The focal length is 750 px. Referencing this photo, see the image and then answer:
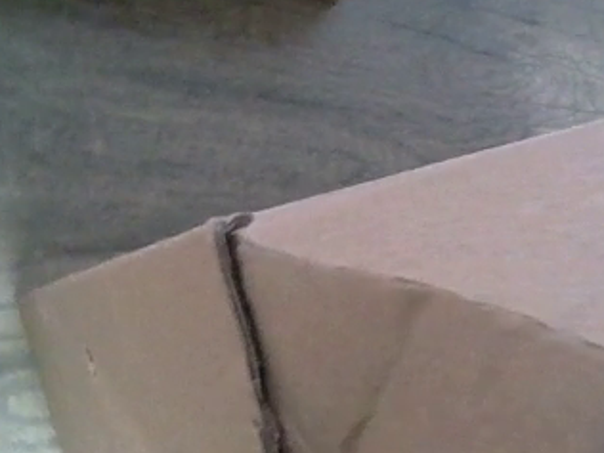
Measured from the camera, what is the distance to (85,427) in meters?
0.20

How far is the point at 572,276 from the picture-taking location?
6.3 centimetres

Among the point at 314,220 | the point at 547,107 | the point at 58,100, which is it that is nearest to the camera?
the point at 314,220

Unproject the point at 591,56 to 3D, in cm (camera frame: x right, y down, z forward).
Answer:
(15.6, -9.1, 40.9)

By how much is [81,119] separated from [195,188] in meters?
0.05

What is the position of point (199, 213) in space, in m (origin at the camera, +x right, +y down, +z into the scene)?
(-0.039, -0.005, 0.286)

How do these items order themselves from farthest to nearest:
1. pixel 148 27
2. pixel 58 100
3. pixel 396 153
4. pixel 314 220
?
pixel 396 153 > pixel 148 27 > pixel 58 100 > pixel 314 220

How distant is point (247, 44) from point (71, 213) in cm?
10.1

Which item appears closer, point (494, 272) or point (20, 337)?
point (494, 272)

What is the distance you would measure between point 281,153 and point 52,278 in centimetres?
10.4

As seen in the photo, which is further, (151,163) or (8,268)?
(151,163)

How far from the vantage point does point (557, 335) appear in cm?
5.3

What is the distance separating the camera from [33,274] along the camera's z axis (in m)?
0.25

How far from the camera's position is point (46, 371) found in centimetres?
23.1

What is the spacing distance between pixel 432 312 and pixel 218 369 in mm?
48

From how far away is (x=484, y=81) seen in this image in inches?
14.50

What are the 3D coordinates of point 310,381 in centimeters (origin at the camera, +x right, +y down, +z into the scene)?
(0.1, 1.8, 8.4)

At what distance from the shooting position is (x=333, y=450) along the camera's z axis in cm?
8.2

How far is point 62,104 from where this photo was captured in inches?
10.57

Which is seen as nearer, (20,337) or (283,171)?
(20,337)

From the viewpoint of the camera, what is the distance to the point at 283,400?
0.297 feet

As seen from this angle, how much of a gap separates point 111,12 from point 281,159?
8.5 centimetres

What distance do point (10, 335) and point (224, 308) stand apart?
0.568ft
